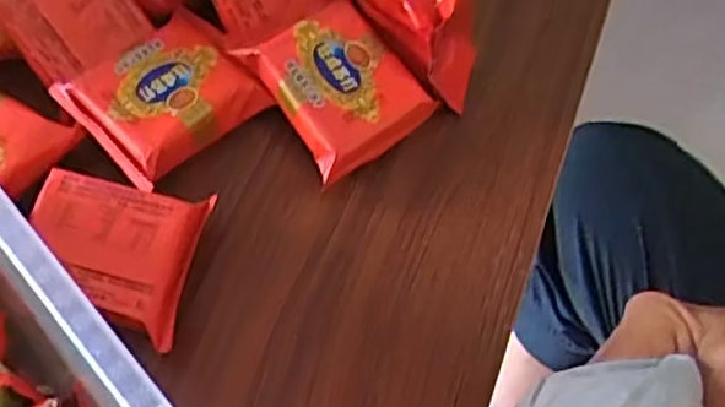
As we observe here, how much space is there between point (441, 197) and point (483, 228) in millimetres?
24

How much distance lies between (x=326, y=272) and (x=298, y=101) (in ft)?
0.258

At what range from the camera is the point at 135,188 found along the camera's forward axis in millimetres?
346

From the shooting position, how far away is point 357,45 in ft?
1.225

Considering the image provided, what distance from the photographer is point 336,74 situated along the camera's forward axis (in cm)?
36.7

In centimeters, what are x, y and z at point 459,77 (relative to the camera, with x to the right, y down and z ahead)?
(4.6, -5.9, 38.3)

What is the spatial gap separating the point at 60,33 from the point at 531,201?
0.229 meters

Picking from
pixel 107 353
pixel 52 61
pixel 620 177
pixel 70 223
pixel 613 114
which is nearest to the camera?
pixel 107 353

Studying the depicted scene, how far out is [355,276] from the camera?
0.345 m

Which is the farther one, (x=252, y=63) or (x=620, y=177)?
(x=620, y=177)

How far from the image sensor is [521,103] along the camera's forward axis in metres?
0.390

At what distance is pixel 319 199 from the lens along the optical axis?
36.0cm

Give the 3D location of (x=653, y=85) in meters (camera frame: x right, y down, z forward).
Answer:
(0.374, -0.152, 1.044)

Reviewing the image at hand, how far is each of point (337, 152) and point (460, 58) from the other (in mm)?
78

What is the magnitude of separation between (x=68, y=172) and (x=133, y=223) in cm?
3.9

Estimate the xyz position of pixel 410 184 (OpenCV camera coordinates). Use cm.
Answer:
(2.2, -0.9, 36.4)

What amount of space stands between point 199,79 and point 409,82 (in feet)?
0.318

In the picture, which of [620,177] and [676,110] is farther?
[676,110]

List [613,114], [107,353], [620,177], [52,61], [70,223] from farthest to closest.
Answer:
[613,114] > [620,177] > [52,61] > [70,223] > [107,353]

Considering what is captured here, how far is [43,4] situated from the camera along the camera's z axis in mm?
358

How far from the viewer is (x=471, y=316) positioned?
34.3 centimetres

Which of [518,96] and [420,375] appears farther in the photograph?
[518,96]

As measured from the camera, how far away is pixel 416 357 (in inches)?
13.13
